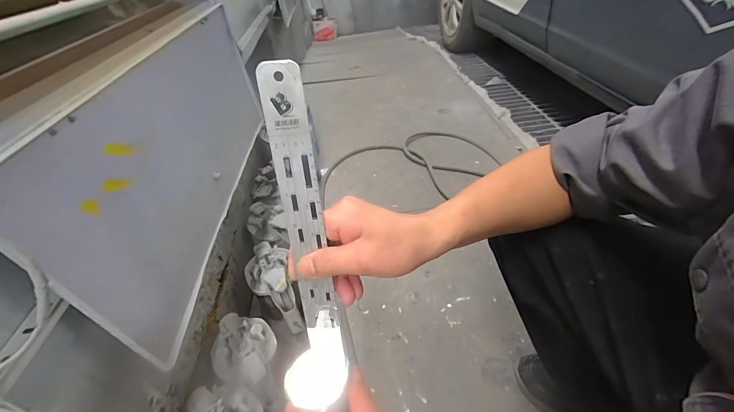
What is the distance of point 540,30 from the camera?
1.257 metres

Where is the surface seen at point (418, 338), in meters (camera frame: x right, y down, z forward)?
(0.114, 0.293, 0.724)

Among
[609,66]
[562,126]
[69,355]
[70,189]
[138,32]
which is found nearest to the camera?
[70,189]

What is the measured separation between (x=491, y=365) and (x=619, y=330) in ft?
1.203

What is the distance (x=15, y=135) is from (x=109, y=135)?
0.295ft

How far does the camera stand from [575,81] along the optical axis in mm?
1139

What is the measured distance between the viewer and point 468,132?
1.412 meters

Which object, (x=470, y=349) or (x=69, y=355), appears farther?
(x=470, y=349)

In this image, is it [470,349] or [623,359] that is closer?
[623,359]

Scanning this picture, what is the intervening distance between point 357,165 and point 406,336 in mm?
701

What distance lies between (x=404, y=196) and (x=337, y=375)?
83.7 centimetres

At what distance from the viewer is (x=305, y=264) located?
282mm

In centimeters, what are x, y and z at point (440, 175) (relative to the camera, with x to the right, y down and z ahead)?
(26.7, -11.1, 118.0)

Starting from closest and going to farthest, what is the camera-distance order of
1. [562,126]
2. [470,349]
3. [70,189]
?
[70,189], [470,349], [562,126]

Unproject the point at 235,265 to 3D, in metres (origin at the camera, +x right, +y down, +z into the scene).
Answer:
(-0.319, 0.146, 0.795)

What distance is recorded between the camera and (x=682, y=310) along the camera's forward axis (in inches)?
13.44

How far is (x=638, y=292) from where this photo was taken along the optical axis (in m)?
0.362

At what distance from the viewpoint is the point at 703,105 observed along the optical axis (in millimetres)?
246

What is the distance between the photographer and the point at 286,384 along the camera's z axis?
328mm

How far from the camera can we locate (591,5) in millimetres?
1004

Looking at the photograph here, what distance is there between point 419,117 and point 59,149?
1.438 meters

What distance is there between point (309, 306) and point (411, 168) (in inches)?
38.28

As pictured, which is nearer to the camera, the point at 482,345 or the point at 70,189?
the point at 70,189
